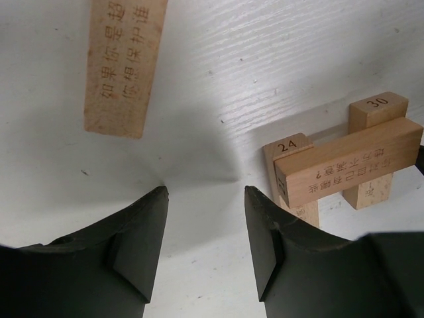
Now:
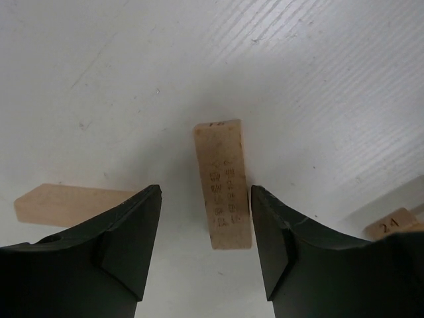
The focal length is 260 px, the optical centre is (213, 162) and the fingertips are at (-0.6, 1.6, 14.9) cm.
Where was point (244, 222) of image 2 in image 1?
[140, 100]
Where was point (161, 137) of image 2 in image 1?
out of view
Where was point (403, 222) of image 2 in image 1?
[300, 144]
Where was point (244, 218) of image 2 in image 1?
[142, 93]
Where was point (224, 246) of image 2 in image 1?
[101, 130]
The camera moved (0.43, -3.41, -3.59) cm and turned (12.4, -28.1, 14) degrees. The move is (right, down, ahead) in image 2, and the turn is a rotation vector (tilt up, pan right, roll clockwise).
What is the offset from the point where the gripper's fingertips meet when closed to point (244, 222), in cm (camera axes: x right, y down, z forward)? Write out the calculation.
In image 1: (140, 100)
Lens distortion: small
Corrected for the turn = (140, 100) rotated by (-12.4, 28.1, -14) degrees = (264, 162)
Shift in y = 162 - 222 = -60 px
Pixels from centre = 162 - 162 = 0 px
Depth = (focal length * move down - pixels from centre * move ahead) / shift = (260 * (-3.41) - 0 * (-3.59)) / (-60) = (-886.6 - 0) / (-60) = -886.6 / (-60) = 14.8 cm
Right of the camera = (x - centre x) * depth / focal length = (244 - 213) * 14.8 / 260 = 1.8 cm
Down from the camera = (y - centre y) * depth / focal length = (222 - 162) * 14.8 / 260 = 3.4 cm
From the fingertips = (right, down, depth) - fingertips = (1.8, 3.4, 14.8) - (-0.6, 1.6, 14.9) = (2.4, 1.8, -0.1) cm
Between the fingers? maybe
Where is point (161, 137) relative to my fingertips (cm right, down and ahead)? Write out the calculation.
In image 1: out of view, so can't triangulate
Depth by eye: about 15.0 cm
Right of the camera = (x - centre x) * depth / focal length = (161 - 213) * 15.0 / 260 = -3.0 cm
Down from the camera = (y - centre y) * depth / focal length = (137 - 162) * 15.0 / 260 = -1.4 cm
From the fingertips = (right, down, depth) - fingertips = (-3.0, -1.4, 15.0) - (-0.6, 1.6, 14.9) = (-2.4, -3.0, 0.1) cm
Between the fingers? no
